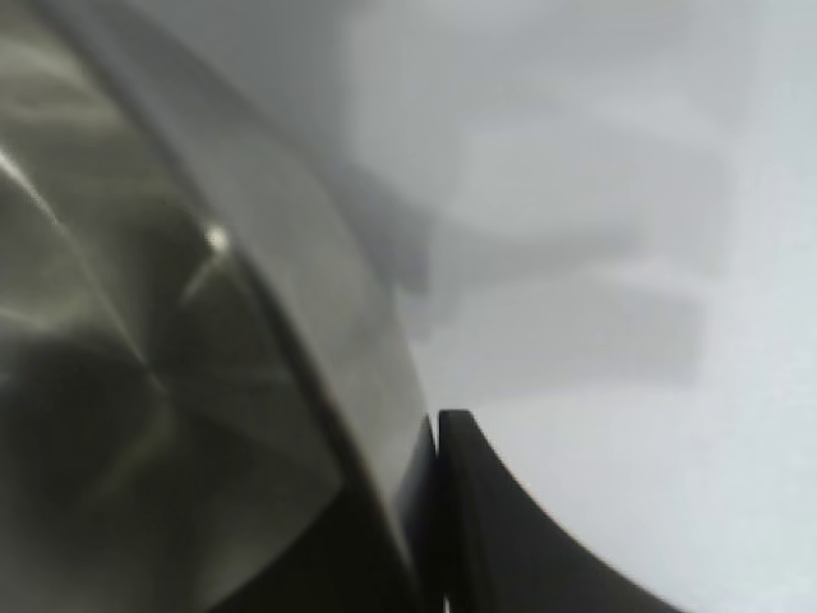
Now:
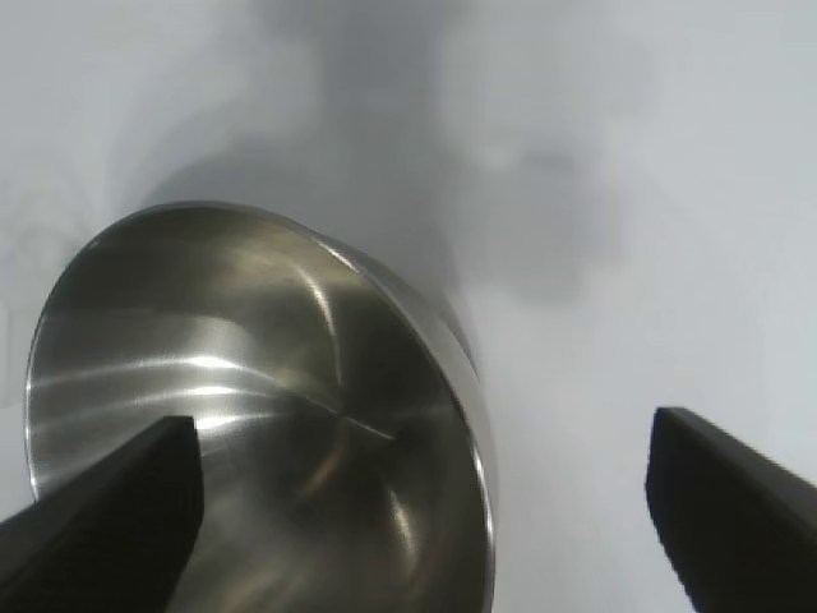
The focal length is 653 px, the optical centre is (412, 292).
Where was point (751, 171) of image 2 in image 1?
out of view
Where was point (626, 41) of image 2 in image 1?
out of view
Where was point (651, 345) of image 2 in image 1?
[519, 211]
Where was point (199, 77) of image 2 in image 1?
out of view
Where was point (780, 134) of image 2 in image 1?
out of view
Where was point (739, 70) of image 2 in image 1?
out of view
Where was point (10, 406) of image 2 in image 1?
out of view
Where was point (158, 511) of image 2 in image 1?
on the gripper
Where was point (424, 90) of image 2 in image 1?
out of view
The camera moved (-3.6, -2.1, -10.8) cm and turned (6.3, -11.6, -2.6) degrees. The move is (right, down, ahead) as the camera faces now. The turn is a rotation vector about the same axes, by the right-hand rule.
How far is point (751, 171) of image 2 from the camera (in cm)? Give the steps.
In image 1: out of view, so can't triangulate
Estimated depth ≈ 23.3 cm
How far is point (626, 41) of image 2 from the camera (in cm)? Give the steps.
In image 1: out of view, so can't triangulate
Estimated depth ≈ 24.4 cm
